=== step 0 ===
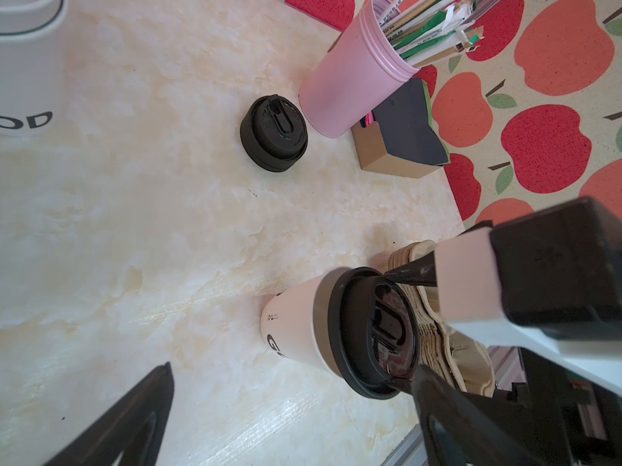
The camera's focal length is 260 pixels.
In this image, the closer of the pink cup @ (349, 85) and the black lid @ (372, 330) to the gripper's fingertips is the black lid.
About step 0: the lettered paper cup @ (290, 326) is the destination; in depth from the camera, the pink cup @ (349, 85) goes closer
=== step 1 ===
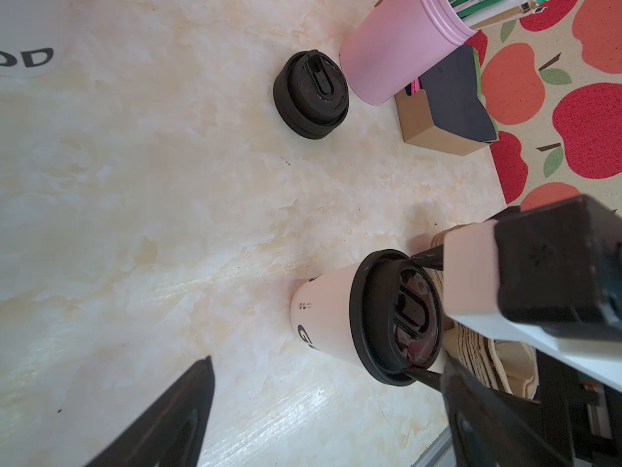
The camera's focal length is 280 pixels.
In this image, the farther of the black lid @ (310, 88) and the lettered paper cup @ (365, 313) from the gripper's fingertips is the black lid.
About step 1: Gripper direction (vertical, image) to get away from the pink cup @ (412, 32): down.
